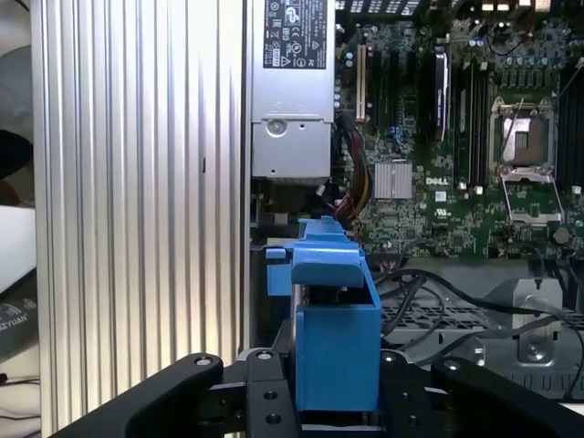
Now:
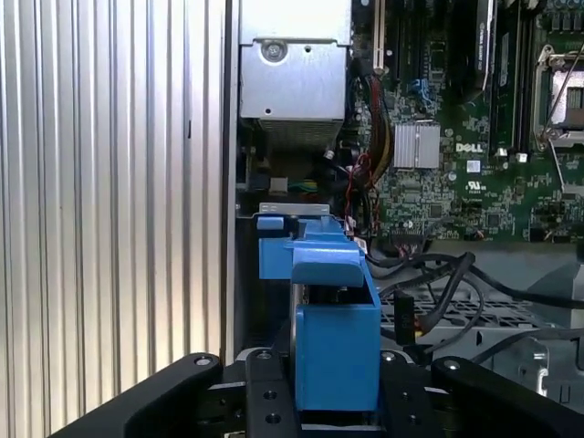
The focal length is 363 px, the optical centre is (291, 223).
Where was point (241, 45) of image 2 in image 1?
[252, 122]
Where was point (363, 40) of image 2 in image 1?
[348, 93]
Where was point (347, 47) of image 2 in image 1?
[331, 123]
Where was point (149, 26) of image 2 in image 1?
[169, 80]
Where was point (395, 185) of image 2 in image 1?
[376, 213]
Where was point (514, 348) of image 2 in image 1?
[464, 345]
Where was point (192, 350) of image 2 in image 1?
[207, 352]
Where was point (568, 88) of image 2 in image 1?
[516, 132]
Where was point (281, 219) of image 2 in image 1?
[283, 250]
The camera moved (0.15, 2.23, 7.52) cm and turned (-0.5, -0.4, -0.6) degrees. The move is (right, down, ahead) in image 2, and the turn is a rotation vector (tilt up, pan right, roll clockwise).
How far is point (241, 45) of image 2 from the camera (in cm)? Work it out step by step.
Match in image 1: (252, 122)
Lens distortion: small
Without the rotation = (252, 122) rotated by (0.5, 0.4, 0.6) degrees = (256, 118)
Shift in y = 118 − 45 = 73 px
Pixels from centre = 118 − 223 = -105 px
Depth = (focal length × move down − pixels from centre × move ahead) / shift = (363 × 2.23 − (-105) × 7.52) / 73 = (809.49 − (-789.6)) / 73 = 1599.09 / 73 = 21.9 cm
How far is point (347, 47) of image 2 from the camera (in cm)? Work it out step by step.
Match in image 1: (331, 123)
Lens distortion: small
Without the rotation = (331, 123) rotated by (0.5, 0.4, 0.6) degrees = (335, 120)
Shift in y = 120 − 47 = 73 px
Pixels from centre = 120 − 223 = -103 px
Depth = (focal length × move down − pixels from centre × move ahead) / shift = (363 × 2.23 − (-103) × 7.52) / 73 = (809.49 − (-774.56)) / 73 = 1584.05 / 73 = 21.7 cm
